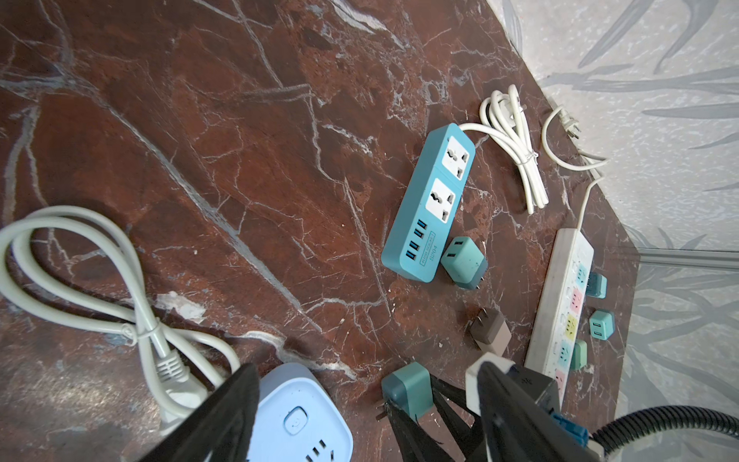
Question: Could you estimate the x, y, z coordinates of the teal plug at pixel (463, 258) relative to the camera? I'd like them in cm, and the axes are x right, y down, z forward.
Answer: (10.8, 3.1, 29.5)

